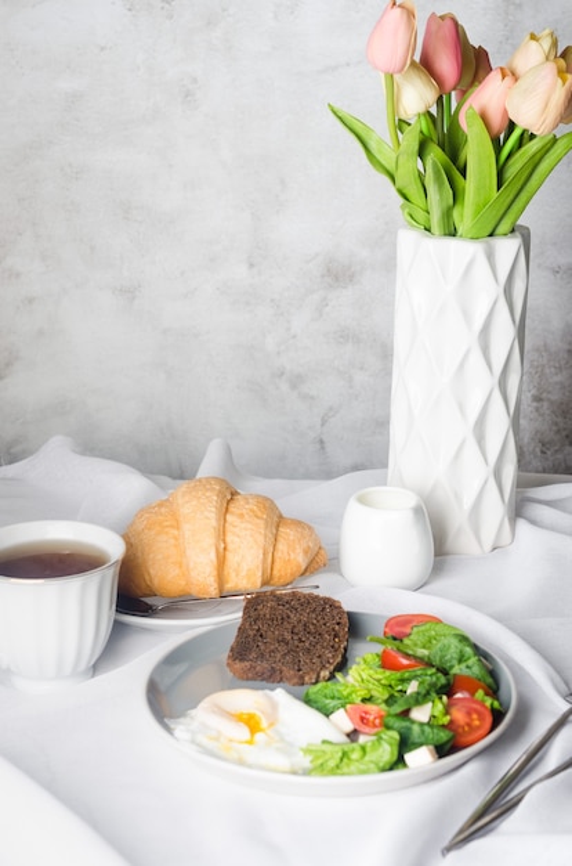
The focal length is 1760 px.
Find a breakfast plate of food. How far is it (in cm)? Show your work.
Position in the image: (330, 697)
Endpoints: (145, 695), (516, 700)
Size in pixels = √((516 − 145)² + (700 − 695)²) = 371 px
True size ≈ 24.7 cm
Distance = focal length × true size ÷ size in pixels = 1760 × 24.7 ÷ 371 = 117.2 cm
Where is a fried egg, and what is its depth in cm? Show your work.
Position in the image: (256, 728)
Endpoints: (172, 721), (346, 736)
Size in pixels = √((346 − 172)² + (736 − 721)²) = 175 px
True size ≈ 11.4 cm
Distance = focal length × true size ÷ size in pixels = 1760 × 11.4 ÷ 175 = 114.7 cm
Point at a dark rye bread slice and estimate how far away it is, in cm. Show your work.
Position in the image: (289, 638)
Endpoints: (228, 652), (348, 627)
Size in pixels = √((348 − 228)² + (652 − 627)²) = 123 px
True size ≈ 8.7 cm
Distance = focal length × true size ÷ size in pixels = 1760 × 8.7 ÷ 123 = 124.5 cm
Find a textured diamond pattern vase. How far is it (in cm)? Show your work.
Position in the image: (460, 382)
Endpoints: (458, 238), (460, 551)
Size in pixels = √((460 − 458)² + (551 − 238)²) = 313 px
True size ≈ 26.1 cm
Distance = focal length × true size ÷ size in pixels = 1760 × 26.1 ÷ 313 = 146.8 cm
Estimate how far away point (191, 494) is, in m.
1.387
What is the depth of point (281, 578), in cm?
138.8
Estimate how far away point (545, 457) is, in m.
1.931
